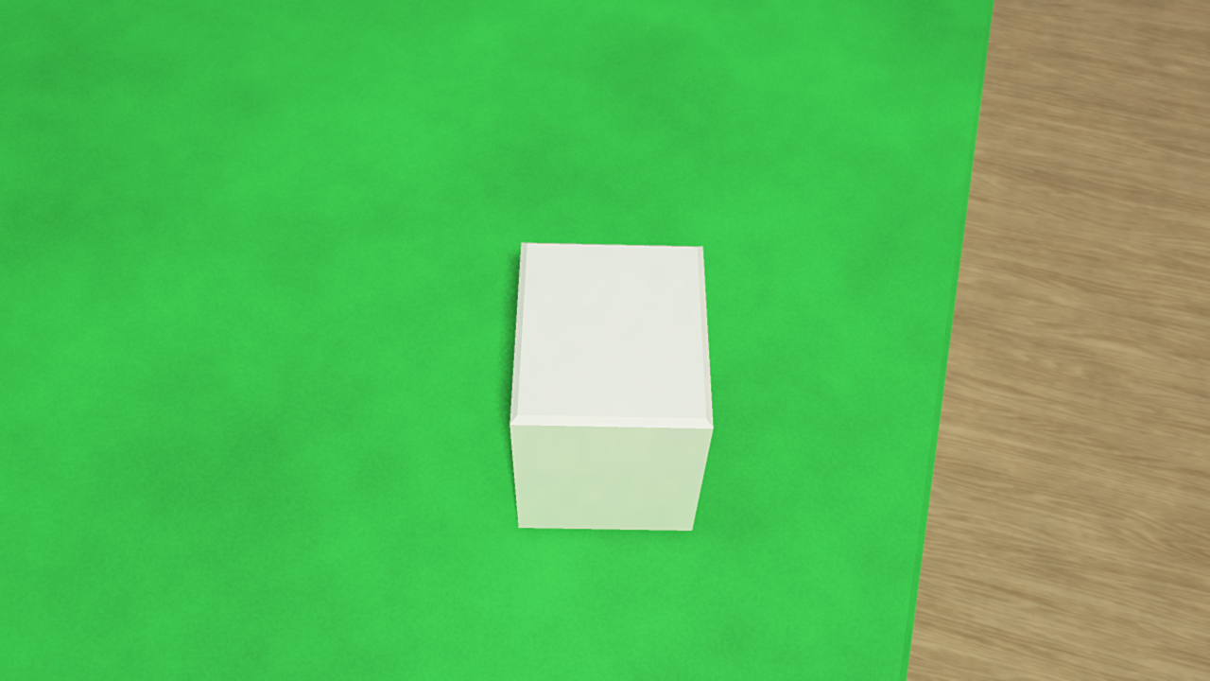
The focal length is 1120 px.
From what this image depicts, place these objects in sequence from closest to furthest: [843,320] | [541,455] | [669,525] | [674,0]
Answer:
1. [541,455]
2. [669,525]
3. [843,320]
4. [674,0]

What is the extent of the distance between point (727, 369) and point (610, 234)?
0.054m

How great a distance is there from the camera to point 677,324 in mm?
234

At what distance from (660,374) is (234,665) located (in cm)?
11.1

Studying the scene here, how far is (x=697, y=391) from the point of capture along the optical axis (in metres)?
0.225

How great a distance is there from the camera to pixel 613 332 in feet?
0.764

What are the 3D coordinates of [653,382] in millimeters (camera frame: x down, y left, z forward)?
(8, -10, 226)

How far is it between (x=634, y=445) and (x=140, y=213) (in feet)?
0.555

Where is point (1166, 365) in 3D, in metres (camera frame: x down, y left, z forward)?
(0.026, -0.575, 1.150)

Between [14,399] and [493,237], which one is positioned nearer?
[14,399]

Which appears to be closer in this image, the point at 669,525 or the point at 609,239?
the point at 669,525

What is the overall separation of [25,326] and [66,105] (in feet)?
0.268

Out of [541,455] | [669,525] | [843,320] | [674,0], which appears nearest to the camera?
[541,455]

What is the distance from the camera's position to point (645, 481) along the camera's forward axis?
241 millimetres

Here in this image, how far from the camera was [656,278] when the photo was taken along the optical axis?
24.1 cm

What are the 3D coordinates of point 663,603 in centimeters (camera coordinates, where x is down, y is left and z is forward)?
(5.9, -1.3, 25.1)

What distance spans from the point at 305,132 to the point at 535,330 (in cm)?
13.7

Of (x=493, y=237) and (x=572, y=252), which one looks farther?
(x=493, y=237)

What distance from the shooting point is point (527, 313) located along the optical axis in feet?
0.771

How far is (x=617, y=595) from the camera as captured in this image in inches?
9.93

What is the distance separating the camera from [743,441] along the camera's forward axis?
0.276 m

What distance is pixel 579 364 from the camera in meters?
0.228

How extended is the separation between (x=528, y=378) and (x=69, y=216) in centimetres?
16.4
